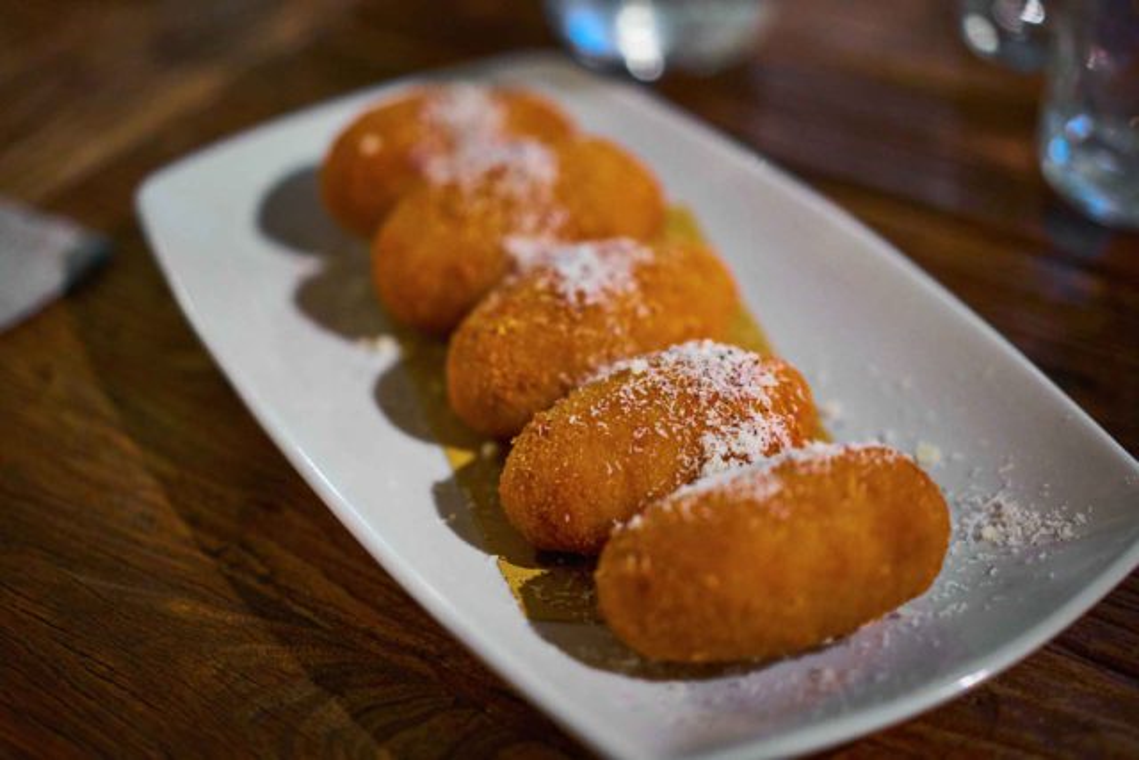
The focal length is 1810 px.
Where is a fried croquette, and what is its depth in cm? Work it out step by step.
Location: (775, 557)
Opposite edges: (600, 607), (945, 508)
Apparent size = √((945 - 600)² + (607 - 508)²) = 359 px
Actual size ≈ 7.0 cm
Distance = focal length × actual size / apparent size = 1810 × 7.0 / 359 = 35.3 cm
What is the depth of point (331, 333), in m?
0.47
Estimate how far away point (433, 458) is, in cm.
42.4
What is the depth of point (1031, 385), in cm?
40.9
